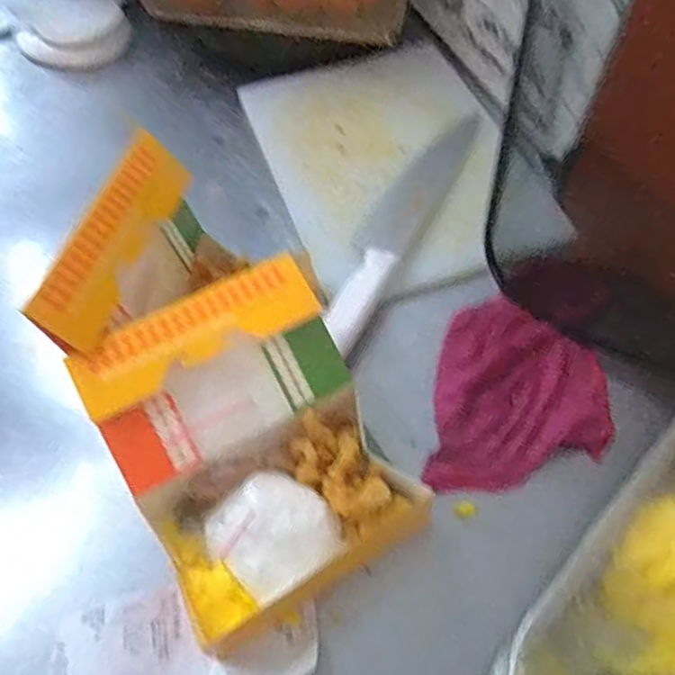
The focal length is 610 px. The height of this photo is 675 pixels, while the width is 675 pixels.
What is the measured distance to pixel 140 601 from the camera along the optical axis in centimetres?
42.7

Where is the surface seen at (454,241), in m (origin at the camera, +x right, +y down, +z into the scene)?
(0.110, -0.091, 0.578)

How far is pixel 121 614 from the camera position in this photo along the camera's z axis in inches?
16.58

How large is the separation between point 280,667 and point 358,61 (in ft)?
2.110

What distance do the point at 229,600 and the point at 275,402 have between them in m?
0.135

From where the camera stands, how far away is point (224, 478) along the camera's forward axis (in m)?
0.442

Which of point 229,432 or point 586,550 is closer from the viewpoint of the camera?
point 586,550

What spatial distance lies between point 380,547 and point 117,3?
76.7cm

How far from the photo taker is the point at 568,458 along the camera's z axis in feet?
1.546

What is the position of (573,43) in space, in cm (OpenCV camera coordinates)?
(21.7, -26.9, 55.9)

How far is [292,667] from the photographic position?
0.405m

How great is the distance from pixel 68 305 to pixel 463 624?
13.44 inches

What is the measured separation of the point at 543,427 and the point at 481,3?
1.578 ft

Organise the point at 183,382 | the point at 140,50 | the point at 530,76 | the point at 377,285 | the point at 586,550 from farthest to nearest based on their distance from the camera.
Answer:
the point at 140,50 → the point at 530,76 → the point at 377,285 → the point at 183,382 → the point at 586,550

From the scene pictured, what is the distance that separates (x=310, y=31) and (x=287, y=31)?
0.085 feet

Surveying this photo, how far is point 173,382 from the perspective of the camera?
421mm

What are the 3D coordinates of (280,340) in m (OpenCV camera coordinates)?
(-0.041, 0.002, 0.442)

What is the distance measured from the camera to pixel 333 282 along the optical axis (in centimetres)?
54.4

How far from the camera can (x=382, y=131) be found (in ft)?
2.175

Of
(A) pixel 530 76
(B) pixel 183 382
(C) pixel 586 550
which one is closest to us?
(C) pixel 586 550

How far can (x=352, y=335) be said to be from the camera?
52.1cm

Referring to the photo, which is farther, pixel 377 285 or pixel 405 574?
pixel 377 285

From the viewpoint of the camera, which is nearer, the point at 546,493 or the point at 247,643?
the point at 247,643
